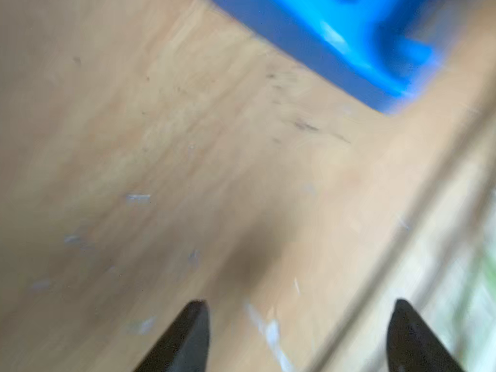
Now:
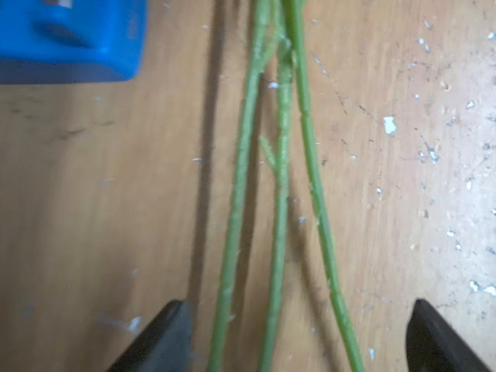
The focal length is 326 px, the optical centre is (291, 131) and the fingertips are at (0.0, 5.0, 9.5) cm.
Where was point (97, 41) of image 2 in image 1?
[413, 86]
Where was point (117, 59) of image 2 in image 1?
[402, 102]
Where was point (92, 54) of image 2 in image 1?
[398, 90]
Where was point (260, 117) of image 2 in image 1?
[476, 222]
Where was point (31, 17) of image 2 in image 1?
[384, 34]
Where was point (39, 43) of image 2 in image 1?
[363, 52]
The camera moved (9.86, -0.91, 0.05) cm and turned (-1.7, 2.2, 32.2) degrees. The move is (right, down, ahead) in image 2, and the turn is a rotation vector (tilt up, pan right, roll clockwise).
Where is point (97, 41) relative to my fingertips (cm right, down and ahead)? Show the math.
In image 1: (413, 86)
Lens distortion: small
Corrected for the turn = (413, 86) rotated by (1.7, -2.2, -32.2) degrees = (355, 23)
Shift in x = 355 - 97 = 258 px
Pixels from centre = 355 - 291 = 64 px
Depth = (focal length * move right - pixels from centre * move ahead) / shift = (326 * 9.86 - 64 * 0.05) / 258 = (3214.36 - 3.2) / 258 = 3211.16 / 258 = 12.4 cm
Right of the camera ~ -7.4 cm
Down from the camera ~ -3.2 cm
Offset = (right, down, depth) - fingertips = (-7.4, -3.2, 12.4) - (0.0, 5.0, 9.5) = (-7.4, -8.2, 2.9) cm
If I closed now, would that point be between the fingertips? no
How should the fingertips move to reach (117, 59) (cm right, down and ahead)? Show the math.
In image 1: (402, 102)
Lens distortion: small
Corrected for the turn = (402, 102) rotated by (1.7, -2.2, -32.2) degrees = (355, 42)
Shift in x = 355 - 117 = 238 px
Pixels from centre = 355 - 291 = 64 px
Depth = (focal length * move right - pixels from centre * move ahead) / shift = (326 * 9.86 - 64 * 0.05) / 238 = (3214.36 - 3.2) / 238 = 3211.16 / 238 = 13.5 cm
Right of the camera ~ -7.3 cm
Down from the camera ~ -2.8 cm
Offset = (right, down, depth) - fingertips = (-7.3, -2.8, 13.5) - (0.0, 5.0, 9.5) = (-7.3, -7.8, 4.0) cm
If I closed now, would that point be between the fingertips? no
